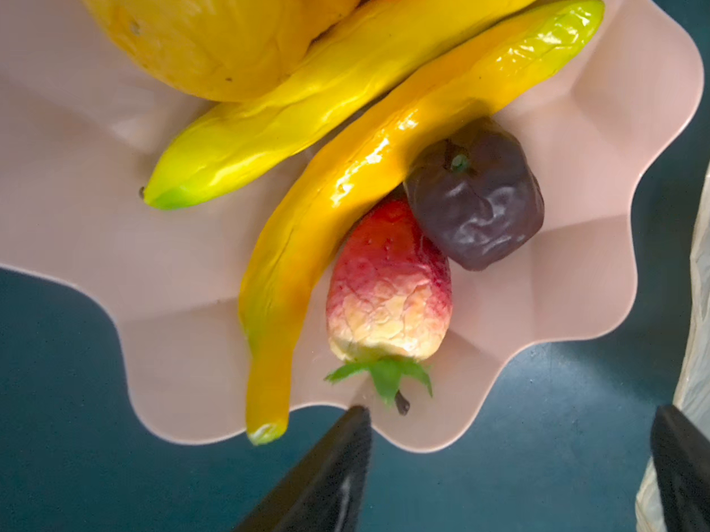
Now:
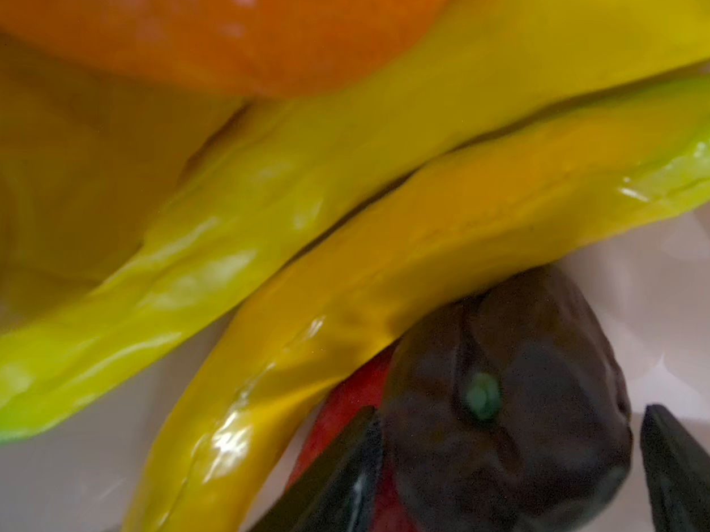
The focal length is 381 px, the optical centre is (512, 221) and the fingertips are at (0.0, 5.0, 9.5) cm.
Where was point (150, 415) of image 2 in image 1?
[248, 233]
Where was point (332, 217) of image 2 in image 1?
[373, 92]
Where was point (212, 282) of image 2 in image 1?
[312, 120]
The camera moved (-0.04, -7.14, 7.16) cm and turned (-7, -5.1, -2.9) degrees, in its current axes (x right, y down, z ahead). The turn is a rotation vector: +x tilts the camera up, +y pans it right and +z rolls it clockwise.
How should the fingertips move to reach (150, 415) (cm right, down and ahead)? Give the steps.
In image 1: (248, 233)
Lens distortion: small
Without the rotation = (248, 233) rotated by (7, 5.1, 2.9) degrees = (295, 175)
Disparity in y = 175 - 415 = -240 px
Pixels from centre = 175 - 221 = -46 px
Depth = (focal length · move down - pixels from centre · move ahead) / disparity = (381 · (-7.14) - (-46) · 7.16) / (-240) = (-2720.34 - (-329.36)) / (-240) = -2390.98 / (-240) = 10.0 cm
Right of the camera ≈ -9.5 cm
Down from the camera ≈ 4.8 cm
Offset = (right, down, depth) - fingertips = (-9.5, 4.8, 10.0) - (0.0, 5.0, 9.5) = (-9.5, -0.2, 0.5) cm
Between the fingers? no
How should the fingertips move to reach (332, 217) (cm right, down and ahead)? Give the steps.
In image 1: (373, 92)
Lens distortion: small, but non-square pixels can throw off triangulation
Estimated depth ≈ 8.0 cm
Right of the camera = (x - centre x) · depth / focal length = (332 - 512) · 8.0 / 381 = -3.8 cm
Down from the camera = (y - centre y) · depth / focal length = (217 - 221) · 8.0 / 381 = -0.1 cm
Offset = (right, down, depth) - fingertips = (-3.8, -0.1, 8.0) - (0.0, 5.0, 9.5) = (-3.8, -5.1, -1.5) cm
Between the fingers? no
